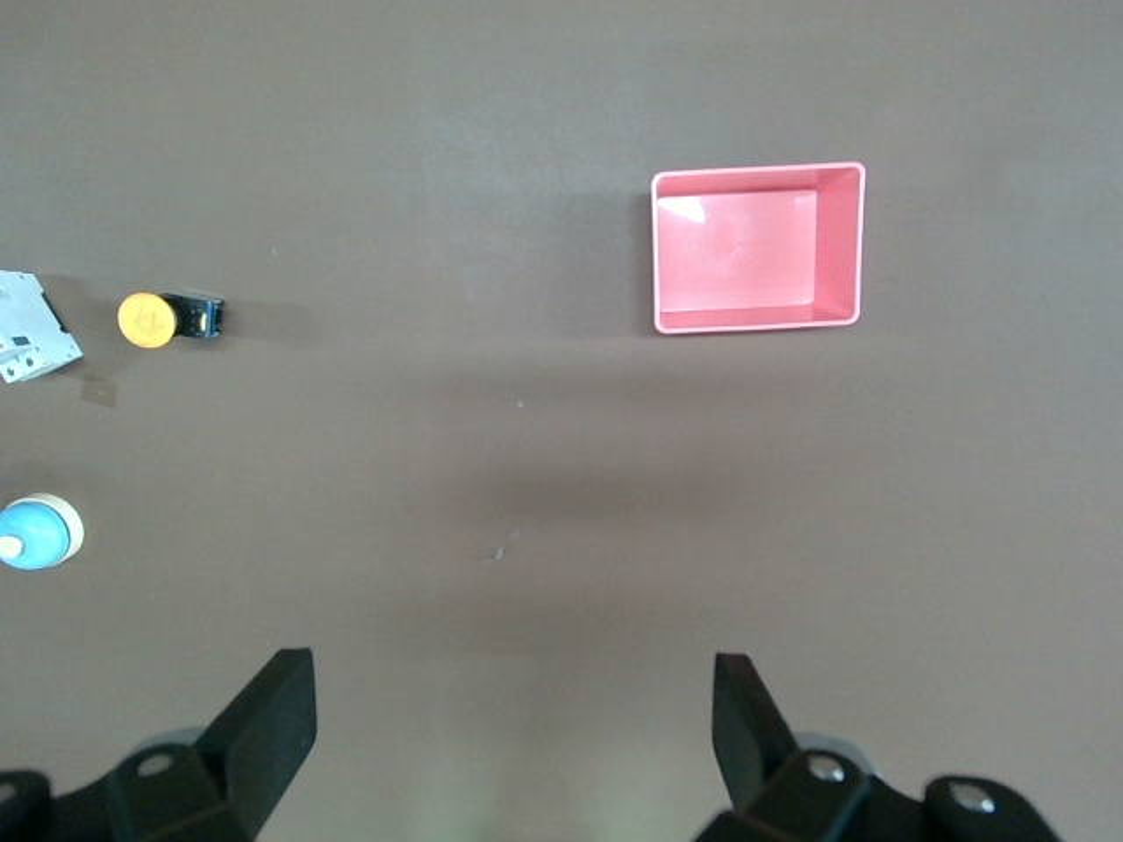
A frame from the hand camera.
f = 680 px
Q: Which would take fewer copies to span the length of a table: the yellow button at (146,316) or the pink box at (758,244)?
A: the pink box
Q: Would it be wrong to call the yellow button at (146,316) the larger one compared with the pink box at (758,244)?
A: yes
